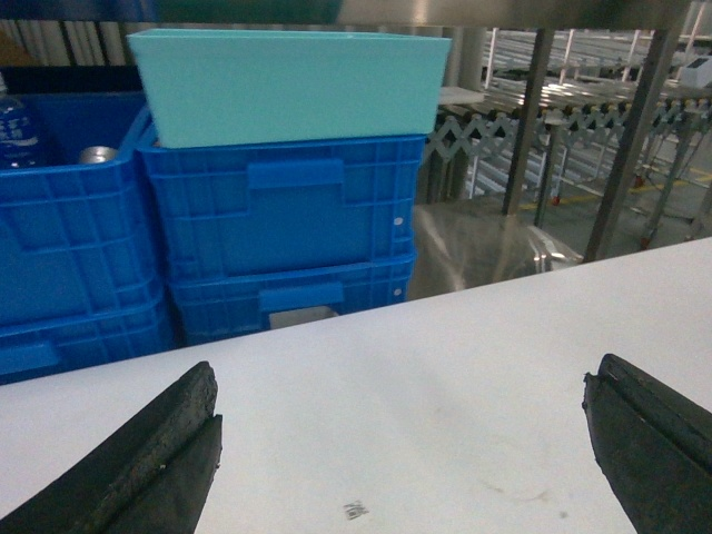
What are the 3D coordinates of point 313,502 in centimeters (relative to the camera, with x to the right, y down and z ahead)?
(-4.0, 17.4, 34.5)

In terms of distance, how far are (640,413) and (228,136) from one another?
44.9cm

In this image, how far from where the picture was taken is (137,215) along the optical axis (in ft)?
1.52

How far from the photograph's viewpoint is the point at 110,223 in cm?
43.4

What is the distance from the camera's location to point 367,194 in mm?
542

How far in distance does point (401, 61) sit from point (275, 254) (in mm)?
257

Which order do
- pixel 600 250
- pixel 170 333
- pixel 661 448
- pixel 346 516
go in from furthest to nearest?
pixel 600 250, pixel 170 333, pixel 346 516, pixel 661 448

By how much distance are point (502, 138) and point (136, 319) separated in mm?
1493

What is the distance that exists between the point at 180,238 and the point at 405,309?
0.28 m

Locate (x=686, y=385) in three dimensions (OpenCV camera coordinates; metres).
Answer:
(0.339, 0.115, 0.471)

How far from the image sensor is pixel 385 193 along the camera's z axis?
54.9 centimetres

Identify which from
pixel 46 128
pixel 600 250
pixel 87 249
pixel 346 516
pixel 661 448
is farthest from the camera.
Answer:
pixel 600 250

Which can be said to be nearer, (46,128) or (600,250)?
(46,128)

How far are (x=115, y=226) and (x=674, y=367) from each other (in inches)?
24.08

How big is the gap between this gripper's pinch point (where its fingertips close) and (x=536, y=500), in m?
0.32

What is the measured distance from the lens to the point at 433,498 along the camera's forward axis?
350 mm

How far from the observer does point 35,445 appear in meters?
0.39

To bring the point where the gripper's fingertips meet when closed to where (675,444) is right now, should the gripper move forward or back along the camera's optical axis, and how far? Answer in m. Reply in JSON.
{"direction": "back", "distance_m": 0.024}

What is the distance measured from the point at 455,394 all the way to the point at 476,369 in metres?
0.05

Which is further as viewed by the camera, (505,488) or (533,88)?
(533,88)

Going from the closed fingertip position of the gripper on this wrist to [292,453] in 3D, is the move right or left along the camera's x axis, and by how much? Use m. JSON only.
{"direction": "left", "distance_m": 0.071}

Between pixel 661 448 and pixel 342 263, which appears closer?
pixel 661 448

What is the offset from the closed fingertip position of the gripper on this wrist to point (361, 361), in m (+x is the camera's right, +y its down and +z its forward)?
(-0.014, 0.070, 0.394)

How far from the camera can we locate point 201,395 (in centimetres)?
9.4

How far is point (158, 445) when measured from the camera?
79 millimetres

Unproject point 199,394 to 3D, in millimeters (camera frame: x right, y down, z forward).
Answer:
(-34, 24, 93)

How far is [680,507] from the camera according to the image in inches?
2.87
